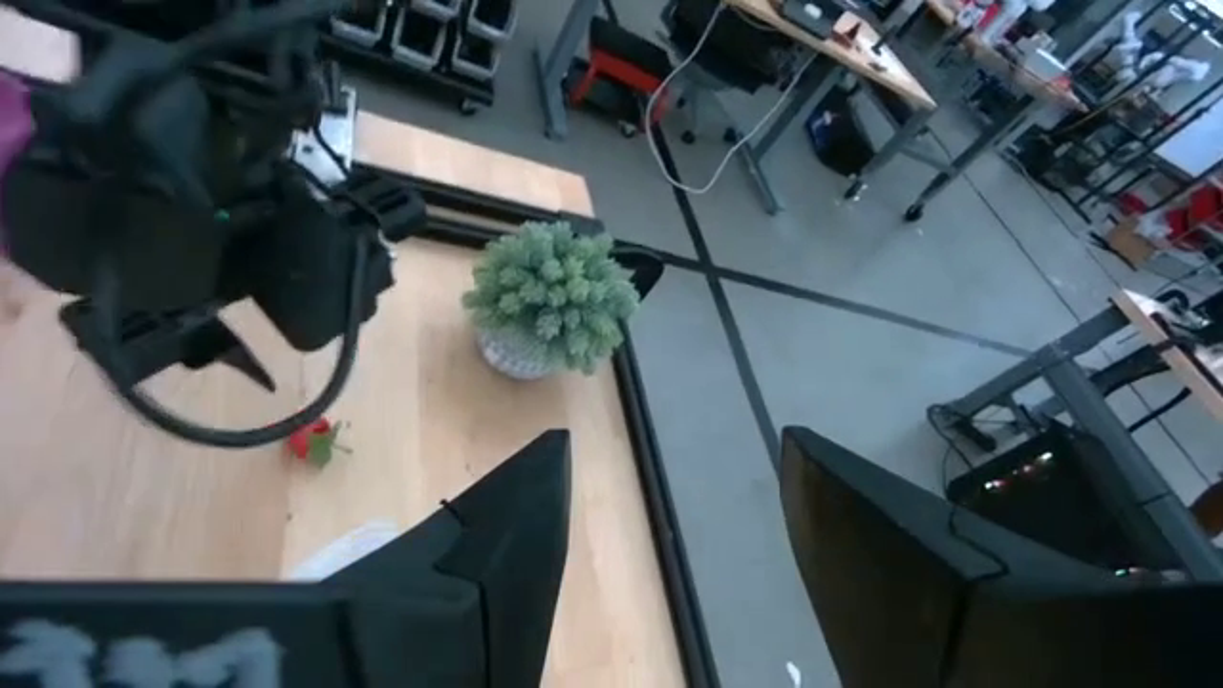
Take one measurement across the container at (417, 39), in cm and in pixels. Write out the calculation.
Physical span ≈ 16.8 cm
Edges: (392, 33), (441, 48)
Span in the image = √((441 − 392)² + (48 − 33)²) = 51 px
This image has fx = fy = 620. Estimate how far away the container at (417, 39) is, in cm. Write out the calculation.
Distance from the camera = focal length × physical span / span in the image = 620 × 16.8 / 51 = 204.2 cm
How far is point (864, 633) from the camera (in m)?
0.075
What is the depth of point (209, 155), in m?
0.215
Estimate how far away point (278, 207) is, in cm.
27.5
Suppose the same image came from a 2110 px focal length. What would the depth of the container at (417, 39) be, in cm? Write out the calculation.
Distance from the camera = focal length × physical span / span in the image = 2110 × 16.8 / 51 = 695.1 cm
